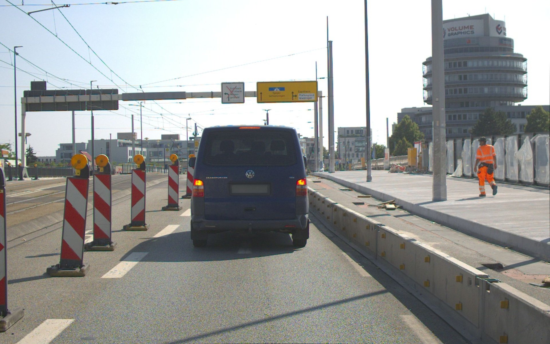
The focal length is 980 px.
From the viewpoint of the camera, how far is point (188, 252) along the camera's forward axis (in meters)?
15.1

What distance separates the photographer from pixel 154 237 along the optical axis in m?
18.0

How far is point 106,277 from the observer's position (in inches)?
479

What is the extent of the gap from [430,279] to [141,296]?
3040 millimetres

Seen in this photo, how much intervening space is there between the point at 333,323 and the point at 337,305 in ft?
3.61

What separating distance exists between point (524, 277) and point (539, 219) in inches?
275

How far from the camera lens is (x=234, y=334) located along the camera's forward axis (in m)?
8.25

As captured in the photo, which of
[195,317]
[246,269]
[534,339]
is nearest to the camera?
[534,339]

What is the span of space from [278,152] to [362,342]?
7157mm

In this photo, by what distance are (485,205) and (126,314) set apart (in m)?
16.5

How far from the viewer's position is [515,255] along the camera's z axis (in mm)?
15768

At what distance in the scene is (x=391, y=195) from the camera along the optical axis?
108 feet

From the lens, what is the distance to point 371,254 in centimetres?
1461

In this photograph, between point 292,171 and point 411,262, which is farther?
point 292,171

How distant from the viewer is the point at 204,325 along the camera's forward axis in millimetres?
8669

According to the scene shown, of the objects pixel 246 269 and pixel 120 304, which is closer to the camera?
pixel 120 304

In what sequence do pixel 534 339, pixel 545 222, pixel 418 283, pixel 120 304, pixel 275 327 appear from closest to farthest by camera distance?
1. pixel 534 339
2. pixel 275 327
3. pixel 120 304
4. pixel 418 283
5. pixel 545 222

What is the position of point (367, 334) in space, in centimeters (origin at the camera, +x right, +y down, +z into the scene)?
(80, 139, 827)

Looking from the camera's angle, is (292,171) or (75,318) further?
(292,171)

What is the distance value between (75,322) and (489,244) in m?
10.3

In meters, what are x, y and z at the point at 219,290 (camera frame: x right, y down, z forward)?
(-0.60, 1.36, 11.04)

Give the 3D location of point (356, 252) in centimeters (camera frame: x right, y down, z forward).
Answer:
(131, 129, 1532)

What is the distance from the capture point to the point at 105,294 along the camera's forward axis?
419 inches
